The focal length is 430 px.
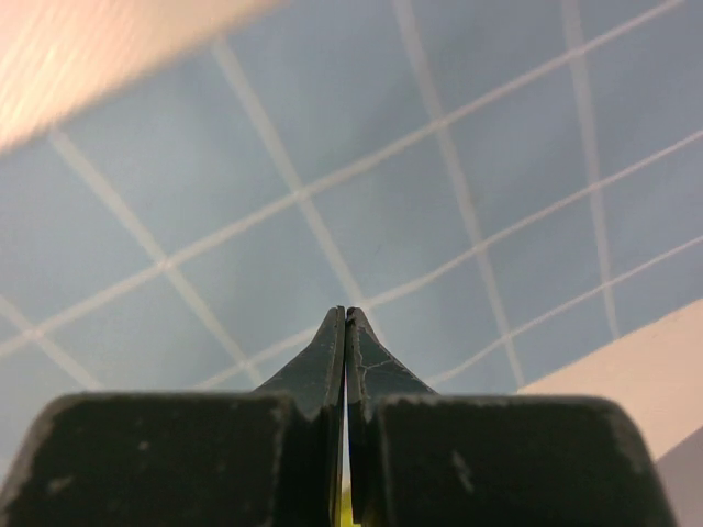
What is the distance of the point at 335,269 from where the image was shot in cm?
25.2

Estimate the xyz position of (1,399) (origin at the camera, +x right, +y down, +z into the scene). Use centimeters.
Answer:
(-20.0, 7.7, 24.3)

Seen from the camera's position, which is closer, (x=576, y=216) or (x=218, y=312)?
(x=218, y=312)

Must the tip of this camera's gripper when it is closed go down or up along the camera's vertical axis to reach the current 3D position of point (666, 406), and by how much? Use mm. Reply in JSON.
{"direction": "down", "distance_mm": 116}

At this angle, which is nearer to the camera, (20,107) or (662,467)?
(20,107)

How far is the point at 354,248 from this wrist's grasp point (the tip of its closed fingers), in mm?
102

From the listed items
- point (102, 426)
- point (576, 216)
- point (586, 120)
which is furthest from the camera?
point (576, 216)

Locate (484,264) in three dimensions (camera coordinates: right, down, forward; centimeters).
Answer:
(8.5, -0.1, 27.4)

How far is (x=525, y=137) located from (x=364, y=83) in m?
0.099

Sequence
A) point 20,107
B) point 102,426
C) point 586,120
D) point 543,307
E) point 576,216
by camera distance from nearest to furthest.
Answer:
point 102,426
point 20,107
point 586,120
point 576,216
point 543,307

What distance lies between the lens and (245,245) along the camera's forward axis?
0.764 feet

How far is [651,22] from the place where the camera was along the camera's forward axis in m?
0.225

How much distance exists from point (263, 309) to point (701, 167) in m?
0.296

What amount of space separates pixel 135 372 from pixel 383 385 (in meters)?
0.223

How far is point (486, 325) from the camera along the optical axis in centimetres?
29.9

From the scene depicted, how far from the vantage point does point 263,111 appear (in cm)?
20.4

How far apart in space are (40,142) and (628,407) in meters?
0.475

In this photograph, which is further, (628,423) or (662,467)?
(662,467)

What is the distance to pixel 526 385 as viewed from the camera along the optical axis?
0.339m

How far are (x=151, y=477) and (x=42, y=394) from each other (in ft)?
0.917

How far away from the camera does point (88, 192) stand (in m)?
0.203

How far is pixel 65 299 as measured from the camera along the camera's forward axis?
224 mm

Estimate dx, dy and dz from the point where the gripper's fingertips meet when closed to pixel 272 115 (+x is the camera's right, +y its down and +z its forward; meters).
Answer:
(-0.036, -0.088, 0.056)

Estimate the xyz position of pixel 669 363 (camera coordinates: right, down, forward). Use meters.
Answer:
(0.276, 0.086, 0.368)

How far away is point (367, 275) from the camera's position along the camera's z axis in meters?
0.258

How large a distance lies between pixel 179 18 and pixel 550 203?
22.4 centimetres

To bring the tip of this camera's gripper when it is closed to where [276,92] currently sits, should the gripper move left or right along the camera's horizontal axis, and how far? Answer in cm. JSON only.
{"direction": "left", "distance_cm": 3.4}
